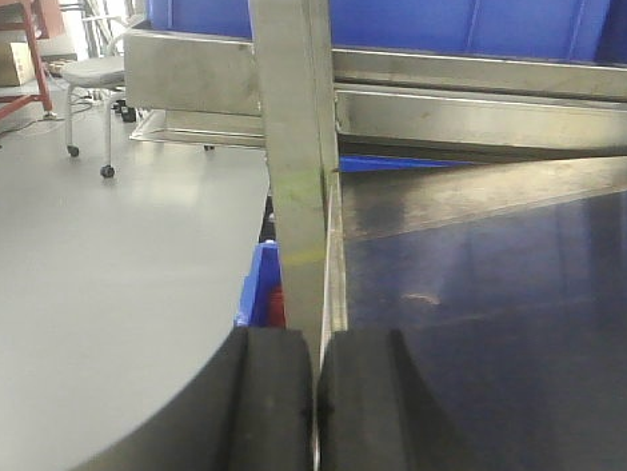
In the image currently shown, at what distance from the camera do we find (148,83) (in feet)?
1.984

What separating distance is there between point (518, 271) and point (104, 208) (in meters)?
2.309

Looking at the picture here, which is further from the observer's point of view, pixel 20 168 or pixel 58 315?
pixel 20 168

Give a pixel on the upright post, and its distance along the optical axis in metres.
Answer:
[294,131], 0.571 metres

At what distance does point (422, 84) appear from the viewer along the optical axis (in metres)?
0.603

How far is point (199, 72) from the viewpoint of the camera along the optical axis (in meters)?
0.593

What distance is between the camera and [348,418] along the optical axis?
87 millimetres

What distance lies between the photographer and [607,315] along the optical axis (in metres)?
0.375

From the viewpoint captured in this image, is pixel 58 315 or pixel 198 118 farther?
pixel 58 315

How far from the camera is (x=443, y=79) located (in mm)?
603

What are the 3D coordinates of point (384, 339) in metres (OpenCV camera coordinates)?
(0.011, 0.016, 0.105)

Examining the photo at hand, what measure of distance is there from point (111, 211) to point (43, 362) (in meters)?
0.937

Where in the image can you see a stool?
[88, 76]

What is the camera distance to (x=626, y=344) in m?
0.351

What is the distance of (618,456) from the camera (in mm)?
279

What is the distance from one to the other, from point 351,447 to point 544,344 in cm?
29.6

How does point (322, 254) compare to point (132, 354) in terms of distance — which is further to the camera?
point (132, 354)

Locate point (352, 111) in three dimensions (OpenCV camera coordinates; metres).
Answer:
(0.034, -0.108, 0.573)
